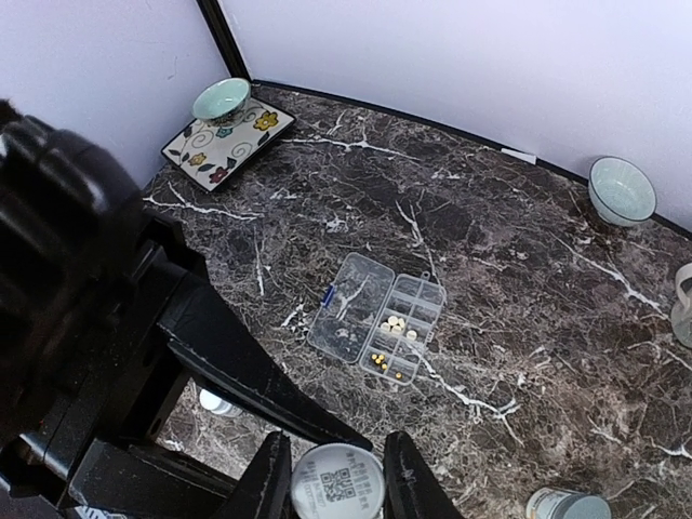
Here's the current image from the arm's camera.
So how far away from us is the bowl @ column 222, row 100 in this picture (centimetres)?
I'd say 64.9 cm.

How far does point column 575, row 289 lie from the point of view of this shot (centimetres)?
Approximately 41.4 cm.

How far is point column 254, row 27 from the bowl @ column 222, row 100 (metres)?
0.171 m

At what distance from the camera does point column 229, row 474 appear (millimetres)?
Somewhere near 385 mm.

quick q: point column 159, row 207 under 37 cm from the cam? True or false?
False.

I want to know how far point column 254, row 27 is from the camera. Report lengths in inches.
25.1 in or so.

